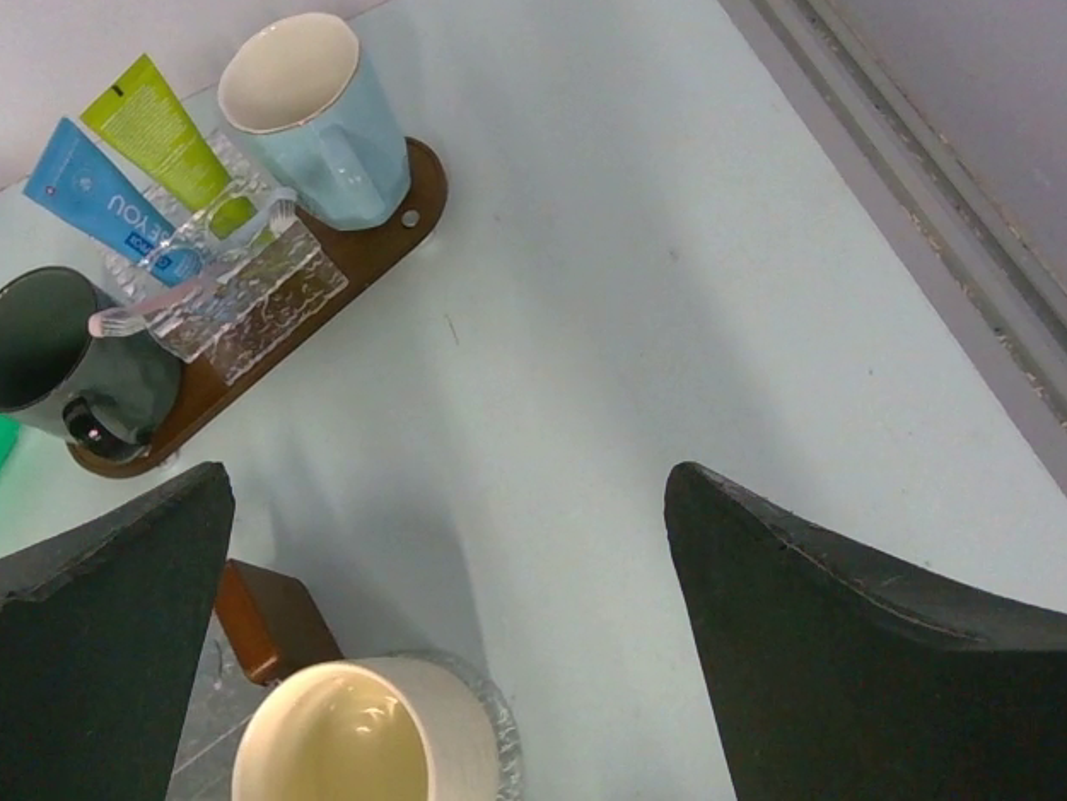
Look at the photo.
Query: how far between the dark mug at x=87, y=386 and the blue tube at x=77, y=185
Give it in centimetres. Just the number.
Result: 10.4
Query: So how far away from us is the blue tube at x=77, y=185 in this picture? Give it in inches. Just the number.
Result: 14.4
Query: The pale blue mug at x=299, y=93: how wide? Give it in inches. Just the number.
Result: 3.0
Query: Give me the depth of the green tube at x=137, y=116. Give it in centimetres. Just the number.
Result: 37.0
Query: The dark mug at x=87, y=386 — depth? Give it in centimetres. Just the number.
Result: 39.1
